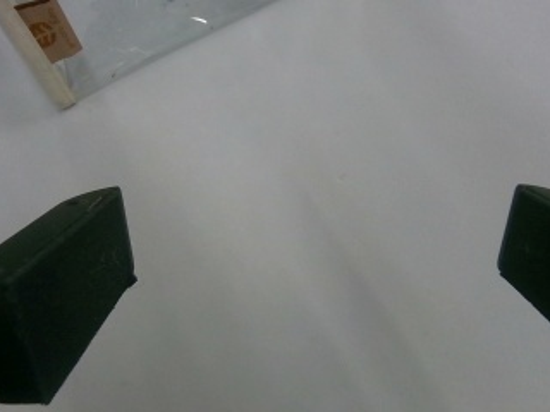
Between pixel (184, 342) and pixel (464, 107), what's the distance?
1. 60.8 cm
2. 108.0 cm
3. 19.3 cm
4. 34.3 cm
3
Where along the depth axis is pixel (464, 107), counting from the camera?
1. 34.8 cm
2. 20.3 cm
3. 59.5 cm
2
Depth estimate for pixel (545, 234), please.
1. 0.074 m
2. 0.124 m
1
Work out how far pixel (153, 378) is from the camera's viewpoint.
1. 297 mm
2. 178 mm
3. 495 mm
2
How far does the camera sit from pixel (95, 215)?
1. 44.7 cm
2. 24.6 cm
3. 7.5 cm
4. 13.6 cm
3
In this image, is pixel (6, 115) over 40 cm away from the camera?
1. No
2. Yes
1
